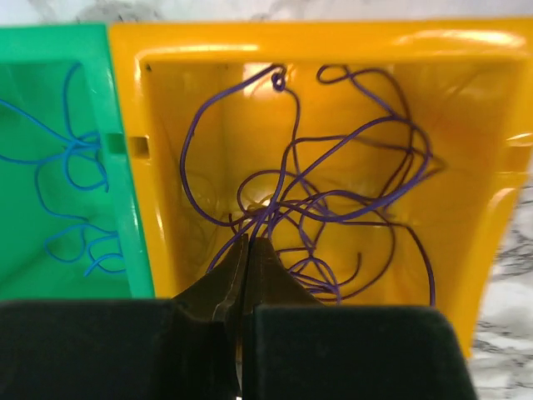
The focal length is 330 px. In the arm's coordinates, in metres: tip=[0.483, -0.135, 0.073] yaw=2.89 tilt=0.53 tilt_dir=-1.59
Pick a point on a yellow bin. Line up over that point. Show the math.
Yellow bin: pixel (484, 143)
Where the gripper would land: (265, 215)
Gap right in the image ≈ 0.074 m
Gap up in the image ≈ 0.053 m
Image right, in the arm's axes = (cos(yaw), sin(yaw)) = (cos(2.89), sin(2.89)) = (-0.969, 0.249)
Image up, in the arm's axes = (-sin(yaw), cos(yaw)) = (-0.249, -0.969)
Move = gap right × image right + gap up × image up = 0.074 × (-0.969, 0.249) + 0.053 × (-0.249, -0.969) = (-0.085, -0.033) m
Target = tip + move = (0.483, -0.135) + (-0.085, -0.033) = (0.398, -0.168) m
Length of the move = √((-0.085)² + (-0.033)²) = 0.091 m
Already lined up (within 0.02 m)? 0.091 ≥ 0.02, so no
